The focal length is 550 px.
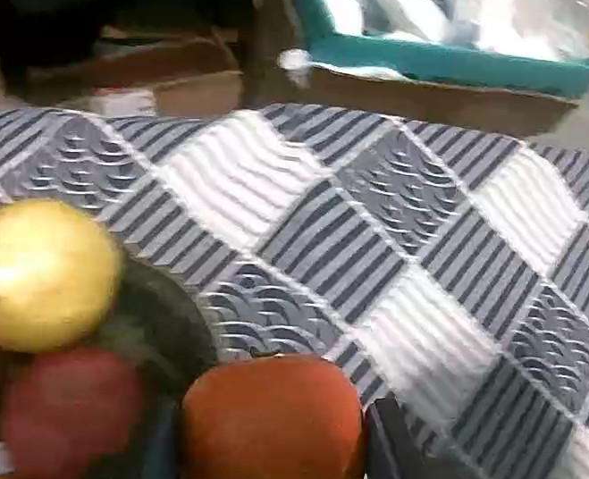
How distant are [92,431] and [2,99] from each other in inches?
30.65

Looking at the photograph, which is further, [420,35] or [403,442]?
[420,35]

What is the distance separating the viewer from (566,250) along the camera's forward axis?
36.0 centimetres

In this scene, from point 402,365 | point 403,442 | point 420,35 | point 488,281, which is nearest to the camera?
point 403,442

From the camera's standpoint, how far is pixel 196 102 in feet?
2.25

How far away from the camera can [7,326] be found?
0.18m

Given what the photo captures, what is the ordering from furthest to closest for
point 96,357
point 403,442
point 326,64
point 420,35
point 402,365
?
point 420,35, point 326,64, point 402,365, point 96,357, point 403,442

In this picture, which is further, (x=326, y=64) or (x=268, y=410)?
(x=326, y=64)

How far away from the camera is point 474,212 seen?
349 millimetres

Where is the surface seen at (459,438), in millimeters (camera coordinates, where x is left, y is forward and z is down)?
(-88, 265, 103)

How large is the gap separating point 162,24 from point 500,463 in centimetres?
72.2

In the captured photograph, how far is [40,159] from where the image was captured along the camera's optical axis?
11.79 inches

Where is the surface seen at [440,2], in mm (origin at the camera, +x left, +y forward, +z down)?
(-158, 538, -256)

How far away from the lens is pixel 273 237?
296mm

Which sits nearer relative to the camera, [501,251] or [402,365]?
[402,365]

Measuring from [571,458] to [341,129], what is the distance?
0.25 meters

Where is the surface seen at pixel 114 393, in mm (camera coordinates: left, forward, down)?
(68, 196, 59)

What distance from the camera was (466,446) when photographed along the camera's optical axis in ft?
0.87

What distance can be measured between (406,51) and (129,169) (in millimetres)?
300

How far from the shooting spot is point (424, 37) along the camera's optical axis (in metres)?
0.52

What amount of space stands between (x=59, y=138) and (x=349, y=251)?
18.4cm

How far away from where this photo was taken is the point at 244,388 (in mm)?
110
